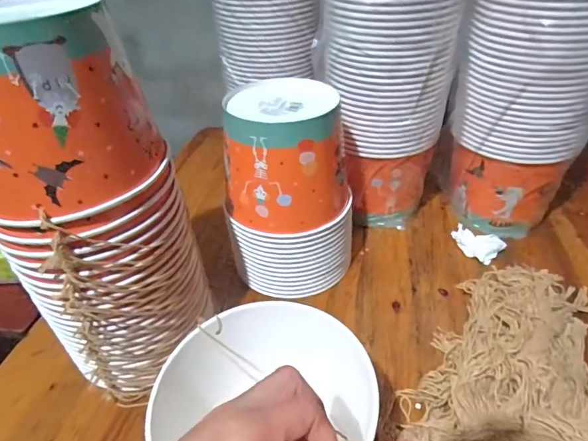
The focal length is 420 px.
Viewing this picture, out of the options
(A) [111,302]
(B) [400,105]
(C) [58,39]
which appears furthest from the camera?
(B) [400,105]

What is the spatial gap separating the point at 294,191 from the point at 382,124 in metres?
0.17

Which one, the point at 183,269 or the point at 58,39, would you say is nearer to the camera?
the point at 58,39

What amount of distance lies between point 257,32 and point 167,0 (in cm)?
35.6

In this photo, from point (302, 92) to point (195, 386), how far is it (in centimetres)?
33.7

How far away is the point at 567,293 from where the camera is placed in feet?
1.71

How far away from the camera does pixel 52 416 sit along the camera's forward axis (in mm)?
439

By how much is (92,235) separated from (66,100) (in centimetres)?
10.7

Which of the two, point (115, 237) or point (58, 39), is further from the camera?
point (115, 237)

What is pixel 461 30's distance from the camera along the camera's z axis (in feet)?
1.64

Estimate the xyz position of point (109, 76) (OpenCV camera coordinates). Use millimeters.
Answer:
(-138, -108, 310)

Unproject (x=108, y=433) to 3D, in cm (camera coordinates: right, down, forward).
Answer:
(-19.0, 21.7, 42.8)

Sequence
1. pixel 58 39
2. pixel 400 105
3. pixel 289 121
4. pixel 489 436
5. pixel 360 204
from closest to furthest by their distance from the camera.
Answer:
pixel 58 39, pixel 489 436, pixel 289 121, pixel 400 105, pixel 360 204

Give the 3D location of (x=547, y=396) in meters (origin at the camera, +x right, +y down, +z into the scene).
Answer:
(0.220, 0.152, 0.360)

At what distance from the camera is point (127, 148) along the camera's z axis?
33.5 centimetres

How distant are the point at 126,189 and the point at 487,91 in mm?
431

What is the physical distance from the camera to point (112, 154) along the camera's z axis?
324mm

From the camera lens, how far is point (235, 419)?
0.23 metres

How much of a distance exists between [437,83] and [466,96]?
0.05 m

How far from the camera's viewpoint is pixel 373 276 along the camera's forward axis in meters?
0.57

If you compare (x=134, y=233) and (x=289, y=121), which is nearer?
(x=134, y=233)

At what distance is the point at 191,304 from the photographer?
46.1 centimetres

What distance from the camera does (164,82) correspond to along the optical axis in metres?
0.94
